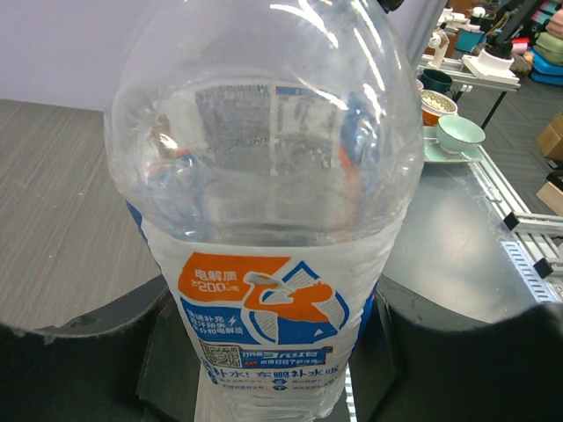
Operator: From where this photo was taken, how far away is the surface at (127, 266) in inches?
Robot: 18.9 in.
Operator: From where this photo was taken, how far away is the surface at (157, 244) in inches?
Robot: 2.7 in.
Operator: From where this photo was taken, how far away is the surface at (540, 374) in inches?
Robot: 1.4 in.
